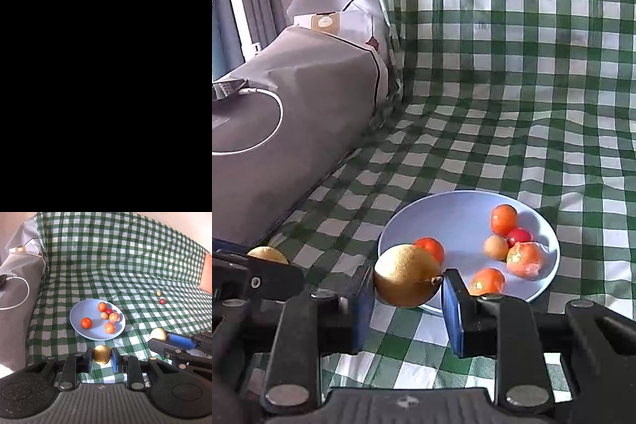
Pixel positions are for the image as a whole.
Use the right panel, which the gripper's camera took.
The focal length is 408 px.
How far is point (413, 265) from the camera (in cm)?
13.4
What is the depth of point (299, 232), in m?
0.48
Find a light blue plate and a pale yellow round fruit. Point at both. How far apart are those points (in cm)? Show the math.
Light blue plate: pixel (451, 214), depth ≈ 48.4 cm
Pale yellow round fruit: pixel (407, 276), depth ≈ 13.2 cm
Difference in the image plane ≈ 5.2 cm
Depth difference = 48.4 - 13.2 = 35.2 cm
Straight-line distance = sqrt(difference in the image plane^2 + depth difference^2) = sqrt(5.2^2 + 35.2^2) = 35.6 cm
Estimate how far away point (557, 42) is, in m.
0.66
